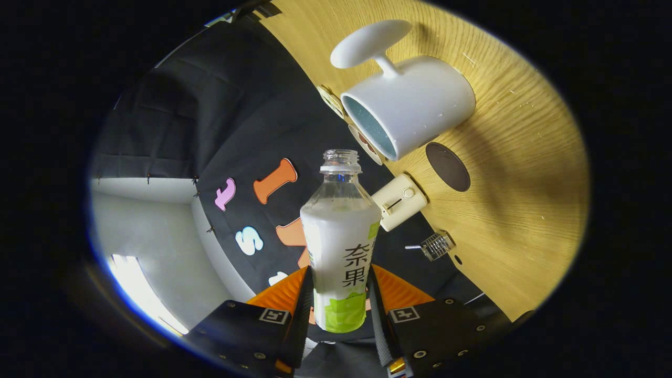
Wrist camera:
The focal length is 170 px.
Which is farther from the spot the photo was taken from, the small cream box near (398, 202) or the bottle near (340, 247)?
The small cream box
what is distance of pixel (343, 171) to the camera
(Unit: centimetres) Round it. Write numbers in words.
Eleven centimetres
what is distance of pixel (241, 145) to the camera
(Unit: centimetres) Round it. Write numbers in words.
One hundred centimetres
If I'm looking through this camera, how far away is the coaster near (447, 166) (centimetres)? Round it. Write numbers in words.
Twenty centimetres
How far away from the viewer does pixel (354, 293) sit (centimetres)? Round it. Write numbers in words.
Eleven centimetres
